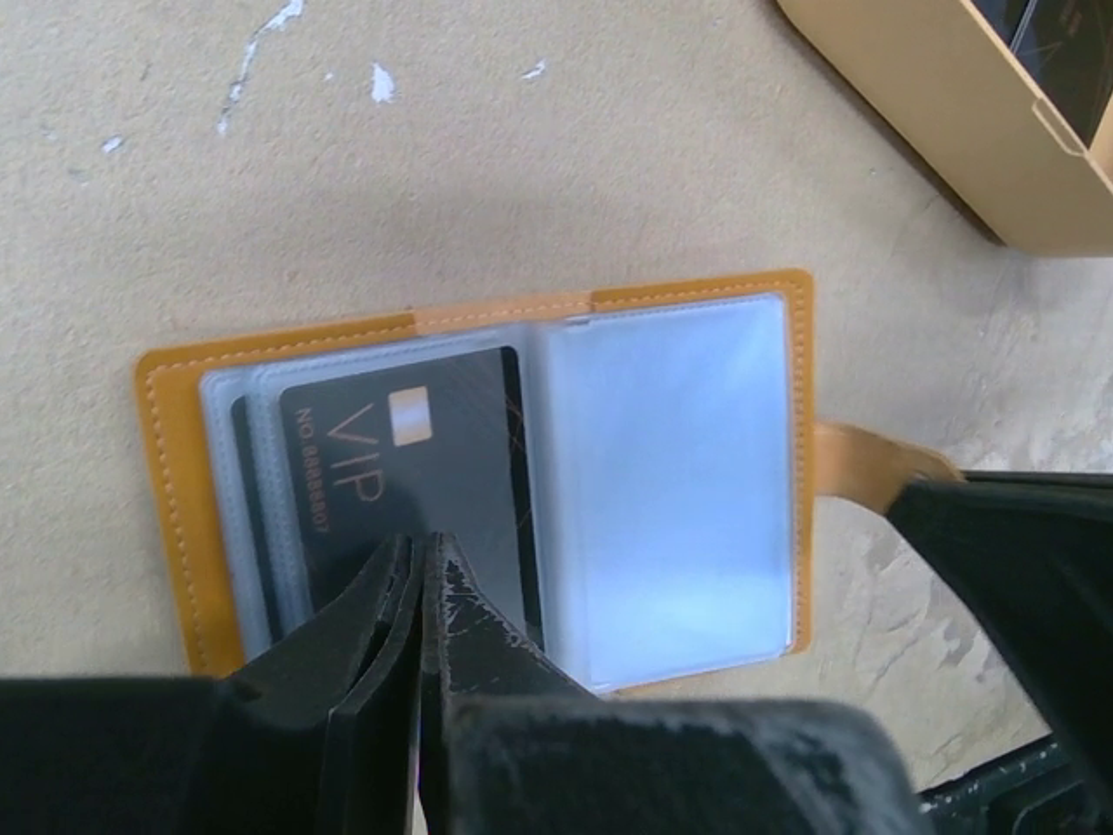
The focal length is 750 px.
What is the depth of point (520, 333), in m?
0.160
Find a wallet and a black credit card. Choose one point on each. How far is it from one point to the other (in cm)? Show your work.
Wallet: pixel (573, 427), depth: about 16.3 cm
Black credit card: pixel (407, 461), depth: about 15.0 cm
Offset in the image plane: about 3.6 cm
Depth offset = 16.3 - 15.0 = 1.3 cm
Distance = sqrt(offset in the image plane^2 + depth offset^2) = sqrt(3.6^2 + 1.3^2) = 3.8 cm
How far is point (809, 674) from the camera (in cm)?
24.4
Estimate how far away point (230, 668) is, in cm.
14.9
